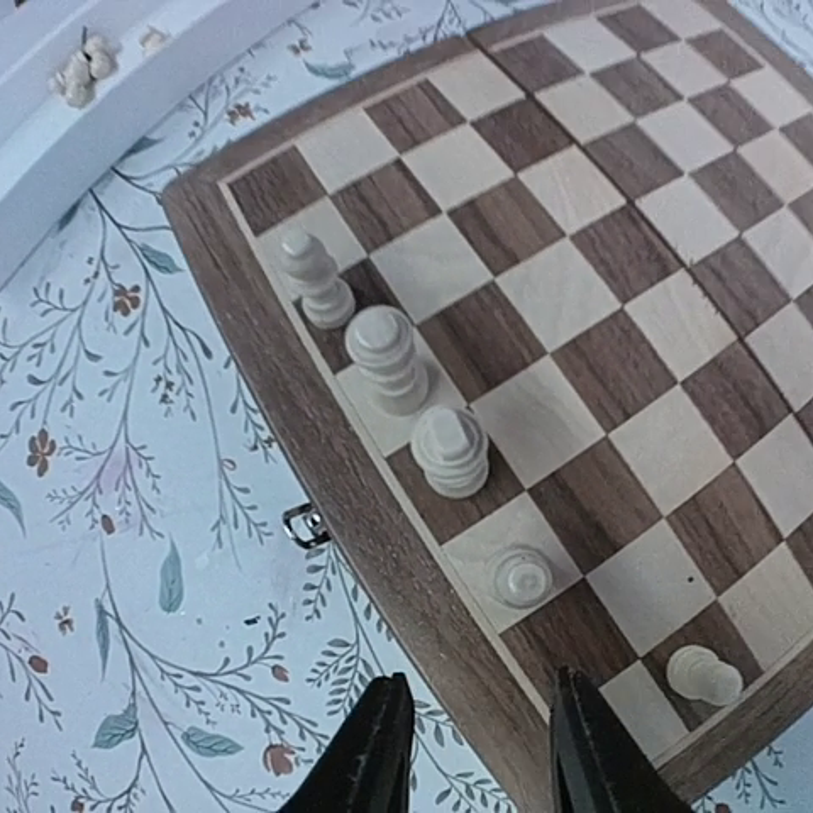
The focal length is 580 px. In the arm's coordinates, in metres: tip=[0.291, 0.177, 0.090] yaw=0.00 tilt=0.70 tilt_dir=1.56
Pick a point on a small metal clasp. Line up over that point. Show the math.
Small metal clasp: at (304, 515)
Going straight down, the gripper lands at: (475, 643)
Gap right in the image ≈ -0.053 m
Gap up in the image ≈ 0.039 m
Image right, in the arm's axes = (cos(yaw), sin(yaw)) = (cos(0.00), sin(0.00)) = (1.000, 0.000)
Image up, in the arm's axes = (-sin(yaw), cos(yaw)) = (0.000, 1.000)
Move = gap right * image right + gap up * image up = -0.053 * (1.000, 0.000) + 0.039 * (0.000, 1.000) = (-0.053, 0.039) m
Goal = tip + move = (0.291, 0.177) + (-0.053, 0.039) = (0.238, 0.216) m
Distance to move = sqrt((-0.053)^2 + 0.039^2) = 0.066 m
Already lined up (within 0.02 m)? 0.066 >= 0.02, so no
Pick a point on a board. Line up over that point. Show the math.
Board: at (717, 339)
Going straight down, the gripper lands at: (475, 643)
Gap right in the image ≈ 0.082 m
Gap up in the image ≈ 0.091 m
Image right, in the arm's axes = (cos(yaw), sin(yaw)) = (cos(0.00), sin(0.00)) = (1.000, 0.000)
Image up, in the arm's axes = (-sin(yaw), cos(yaw)) = (0.000, 1.000)
Move = gap right * image right + gap up * image up = 0.082 * (1.000, 0.000) + 0.091 * (0.000, 1.000) = (0.082, 0.091) m
Goal = tip + move = (0.291, 0.177) + (0.082, 0.091) = (0.373, 0.268) m
Distance to move = sqrt(0.082^2 + 0.091^2) = 0.122 m
Already lined up (within 0.02 m)? 0.122 >= 0.02, so no
